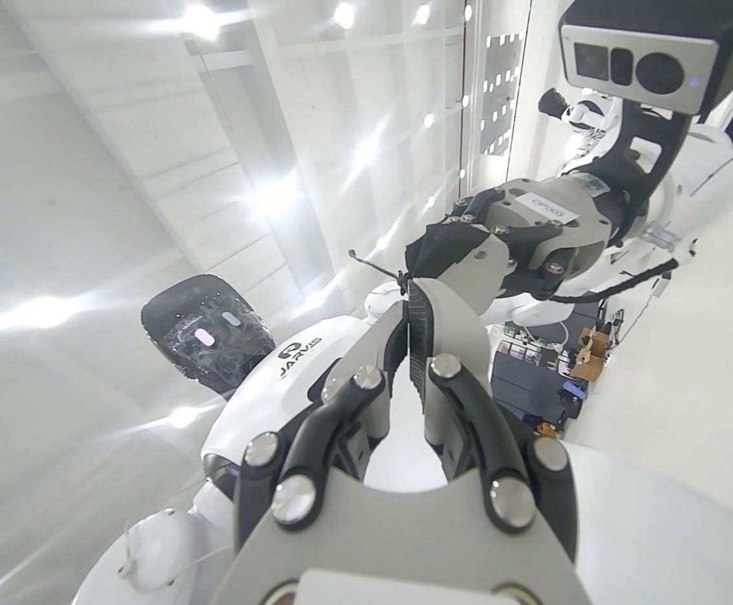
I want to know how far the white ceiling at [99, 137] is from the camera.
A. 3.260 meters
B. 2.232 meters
A
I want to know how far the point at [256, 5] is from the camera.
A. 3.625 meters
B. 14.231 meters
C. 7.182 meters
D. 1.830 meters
A
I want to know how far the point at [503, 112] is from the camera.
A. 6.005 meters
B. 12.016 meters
A
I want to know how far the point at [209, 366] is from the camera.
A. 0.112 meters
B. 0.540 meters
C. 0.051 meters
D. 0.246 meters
B
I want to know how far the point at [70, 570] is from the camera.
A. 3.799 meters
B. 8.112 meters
A
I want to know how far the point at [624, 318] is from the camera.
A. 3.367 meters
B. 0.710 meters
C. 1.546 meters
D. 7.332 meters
A
